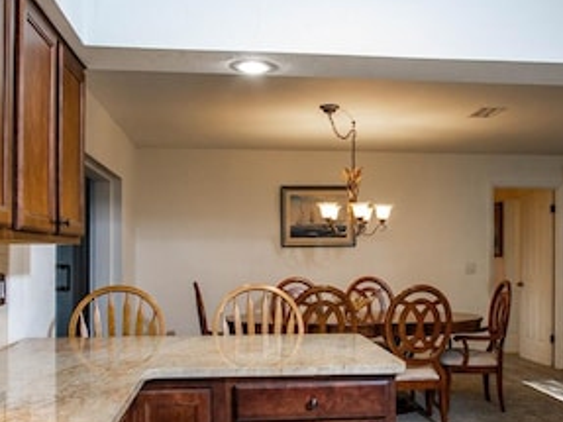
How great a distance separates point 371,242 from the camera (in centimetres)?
690

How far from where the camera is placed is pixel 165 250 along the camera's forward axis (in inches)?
269

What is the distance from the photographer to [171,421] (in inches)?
88.7

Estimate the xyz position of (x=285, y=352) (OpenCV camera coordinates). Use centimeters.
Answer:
(2, 54, 259)

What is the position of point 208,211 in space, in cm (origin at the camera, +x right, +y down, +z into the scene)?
(-70, 1, 688)

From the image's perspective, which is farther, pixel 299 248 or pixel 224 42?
pixel 299 248

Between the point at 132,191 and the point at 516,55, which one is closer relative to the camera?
the point at 516,55

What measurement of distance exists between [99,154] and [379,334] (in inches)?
91.1

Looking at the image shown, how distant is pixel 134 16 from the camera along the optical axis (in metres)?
2.69

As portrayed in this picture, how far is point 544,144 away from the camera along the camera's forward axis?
6386mm

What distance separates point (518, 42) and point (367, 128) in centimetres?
302

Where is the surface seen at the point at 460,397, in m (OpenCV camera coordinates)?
(1.50, 1.56, 5.61)

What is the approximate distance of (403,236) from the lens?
694 cm

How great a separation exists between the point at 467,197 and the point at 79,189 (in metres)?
4.93

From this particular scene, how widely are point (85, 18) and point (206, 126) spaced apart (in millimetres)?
3087

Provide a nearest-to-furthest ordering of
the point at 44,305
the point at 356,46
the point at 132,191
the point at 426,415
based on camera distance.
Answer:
the point at 356,46 → the point at 44,305 → the point at 426,415 → the point at 132,191

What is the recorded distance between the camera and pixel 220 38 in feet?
8.79

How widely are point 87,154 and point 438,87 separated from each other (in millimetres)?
2216

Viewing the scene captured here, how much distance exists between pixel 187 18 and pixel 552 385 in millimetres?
4944

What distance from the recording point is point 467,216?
700 centimetres

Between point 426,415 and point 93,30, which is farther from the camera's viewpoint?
point 426,415

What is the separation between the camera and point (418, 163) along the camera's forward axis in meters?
7.01

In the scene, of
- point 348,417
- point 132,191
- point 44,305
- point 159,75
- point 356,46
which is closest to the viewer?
point 348,417
